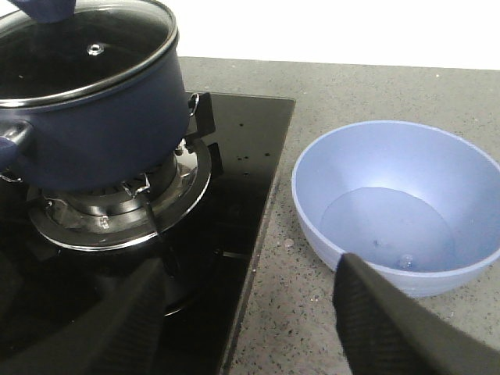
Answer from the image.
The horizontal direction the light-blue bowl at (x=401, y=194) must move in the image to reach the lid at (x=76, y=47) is left.
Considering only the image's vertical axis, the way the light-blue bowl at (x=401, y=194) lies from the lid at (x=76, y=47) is down.
